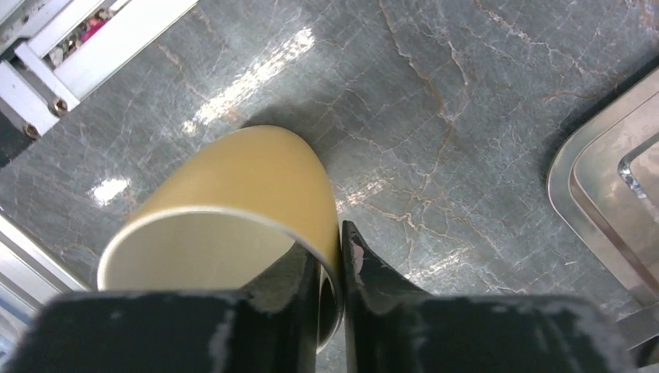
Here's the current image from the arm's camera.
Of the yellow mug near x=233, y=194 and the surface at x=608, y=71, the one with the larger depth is the surface at x=608, y=71.
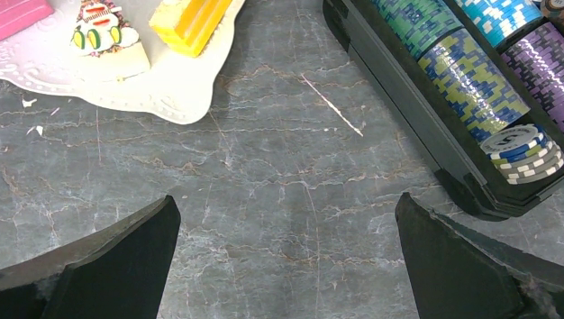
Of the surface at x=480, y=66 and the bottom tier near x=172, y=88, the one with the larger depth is the bottom tier near x=172, y=88.
